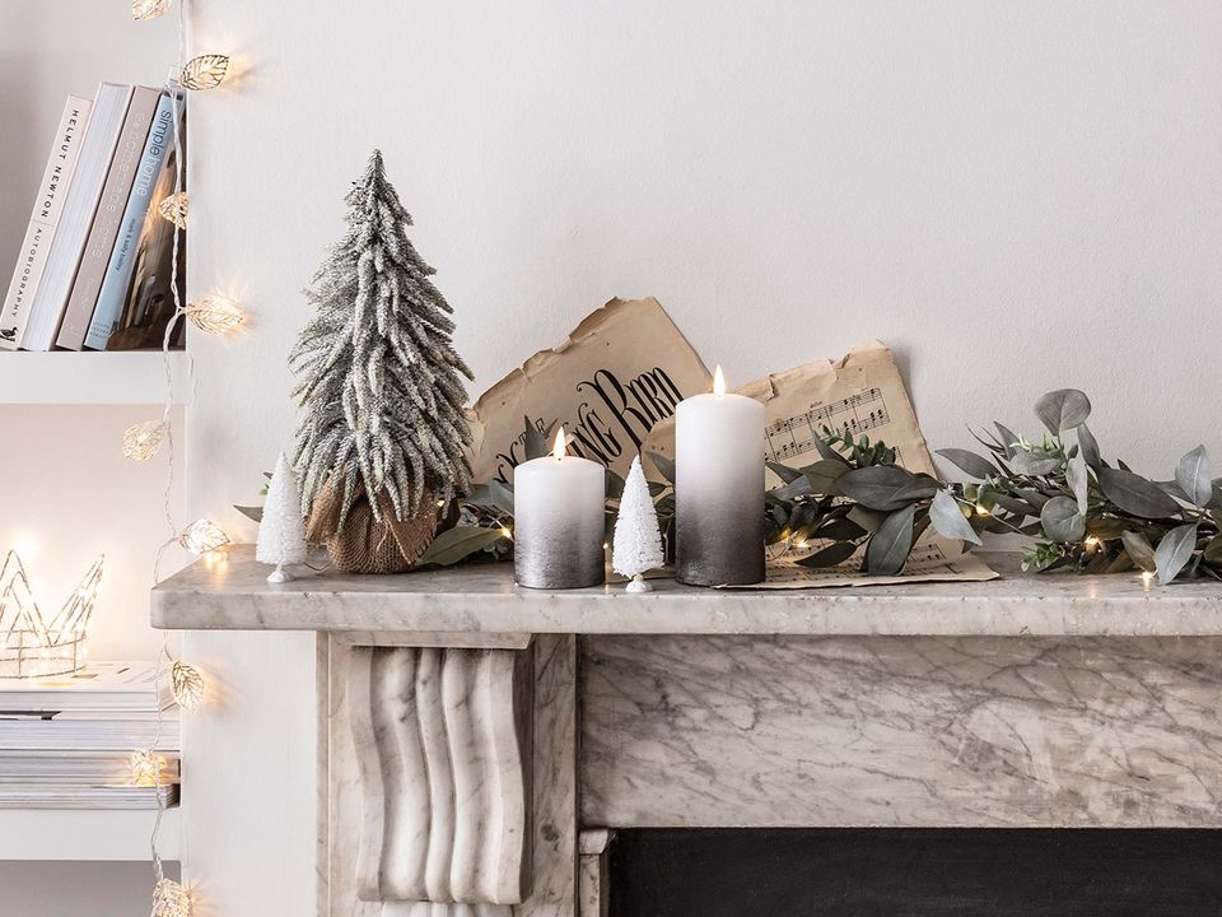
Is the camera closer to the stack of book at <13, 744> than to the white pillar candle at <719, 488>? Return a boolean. False
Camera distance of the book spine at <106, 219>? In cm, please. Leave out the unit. 173.2
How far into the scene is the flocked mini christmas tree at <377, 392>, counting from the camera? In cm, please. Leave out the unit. 151.5
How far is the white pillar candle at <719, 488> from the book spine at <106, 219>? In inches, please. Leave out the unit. 24.8
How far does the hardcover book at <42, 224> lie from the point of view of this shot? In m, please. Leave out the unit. 1.740
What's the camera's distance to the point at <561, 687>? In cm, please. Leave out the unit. 161.6
